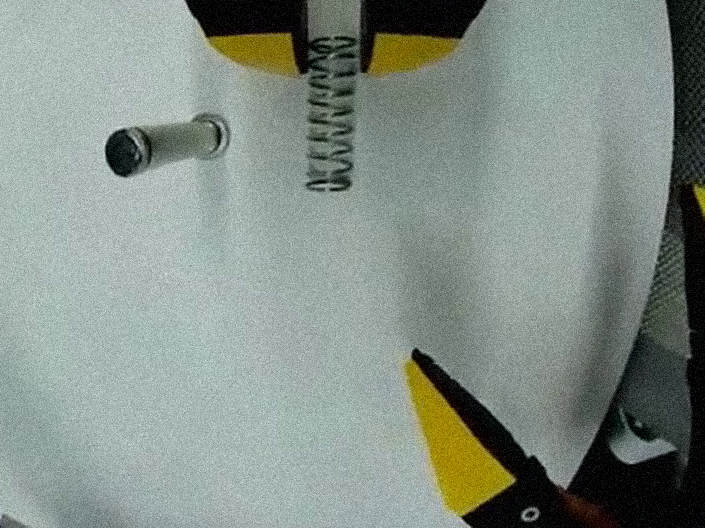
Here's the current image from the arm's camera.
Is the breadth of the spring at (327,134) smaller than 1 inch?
yes

